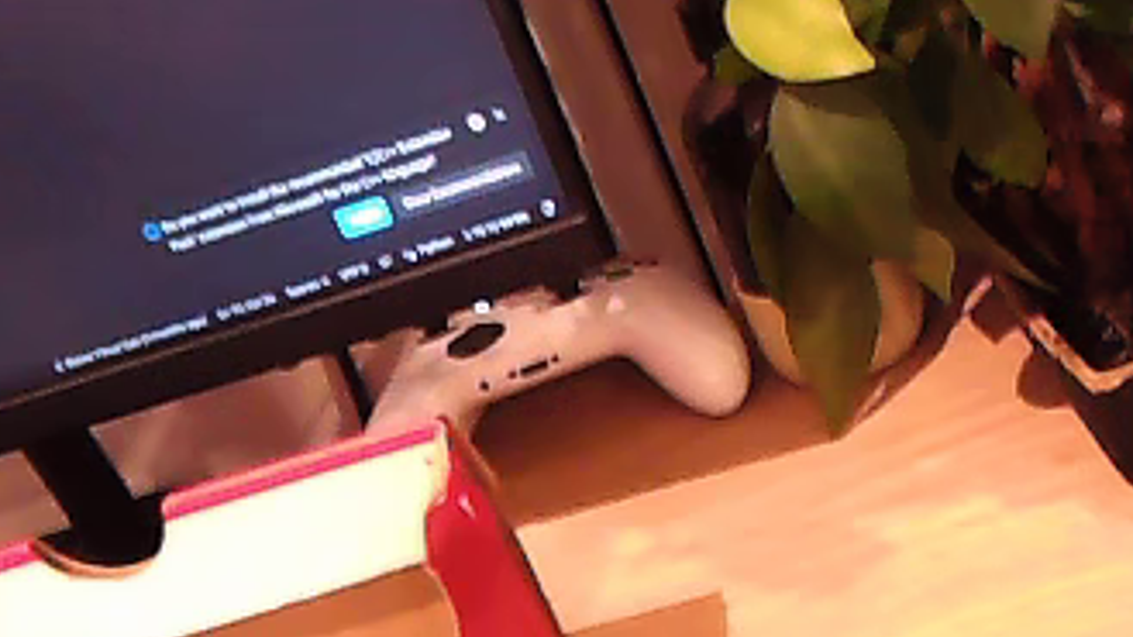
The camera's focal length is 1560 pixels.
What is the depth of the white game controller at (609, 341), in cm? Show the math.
True size: about 13.5 cm
Endpoints: (407, 353), (737, 335)
Apparent size = sqrt((737 - 407)^2 + (353 - 335)^2) = 330 px
Distance from the camera = focal length * true size / apparent size = 1560 * 13.5 / 330 = 63.8 cm
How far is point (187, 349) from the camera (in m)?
0.49
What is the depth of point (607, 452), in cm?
60.5
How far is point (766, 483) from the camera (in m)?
0.54
